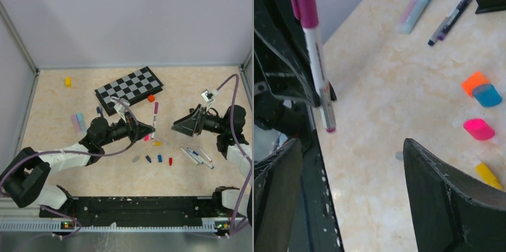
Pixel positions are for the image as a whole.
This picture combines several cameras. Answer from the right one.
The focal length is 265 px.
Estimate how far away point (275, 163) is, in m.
0.101
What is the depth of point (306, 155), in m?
0.582
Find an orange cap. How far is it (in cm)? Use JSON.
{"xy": [475, 83], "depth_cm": 35.2}
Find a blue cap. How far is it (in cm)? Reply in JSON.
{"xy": [487, 95], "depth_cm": 32.1}
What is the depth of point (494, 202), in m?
0.064
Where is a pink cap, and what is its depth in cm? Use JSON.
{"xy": [478, 129], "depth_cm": 30.2}
